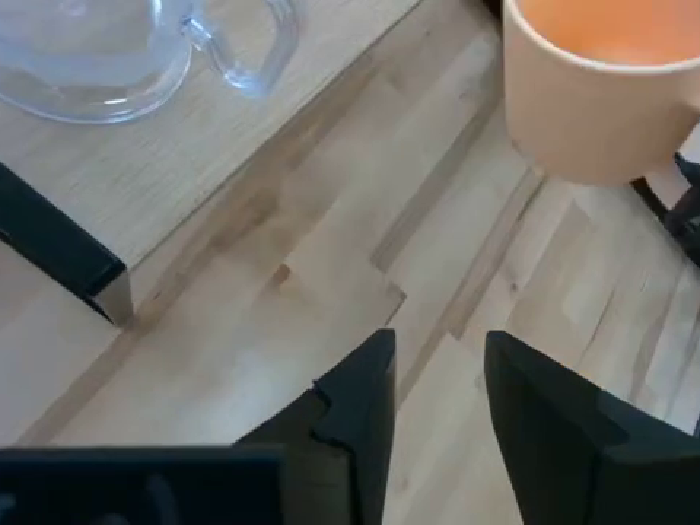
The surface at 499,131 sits 16.7 in from the camera.
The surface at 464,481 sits 13.9 in from the camera.
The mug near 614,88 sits 5.5 in from the camera.
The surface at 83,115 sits 6.3 in from the camera.
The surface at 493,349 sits 3.8 in from the camera.
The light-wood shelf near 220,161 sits 6.9 in from the camera.
